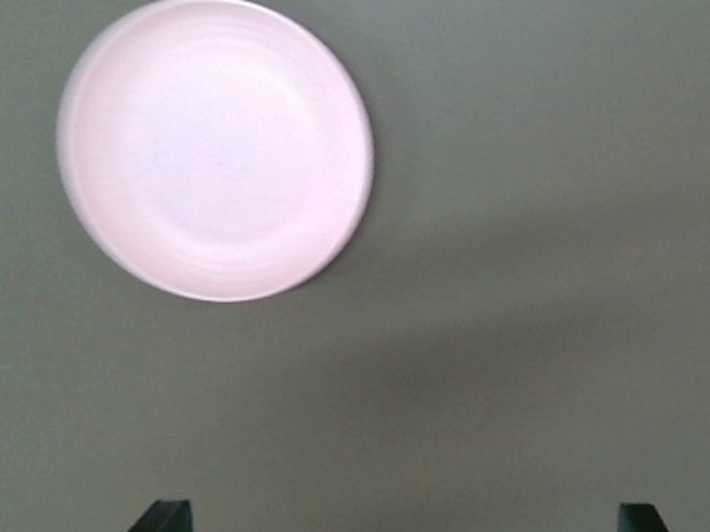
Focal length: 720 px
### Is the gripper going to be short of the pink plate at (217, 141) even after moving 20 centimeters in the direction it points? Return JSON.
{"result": true}

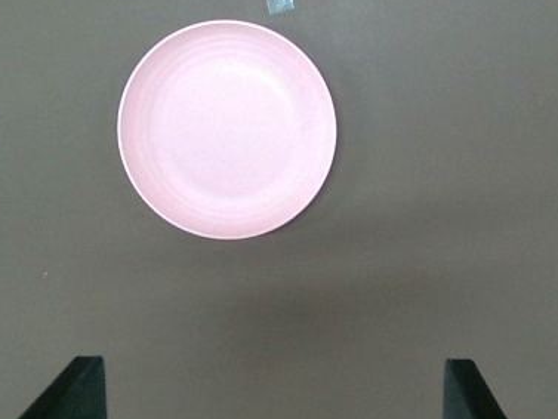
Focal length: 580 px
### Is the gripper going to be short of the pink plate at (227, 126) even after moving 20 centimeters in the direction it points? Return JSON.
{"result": true}

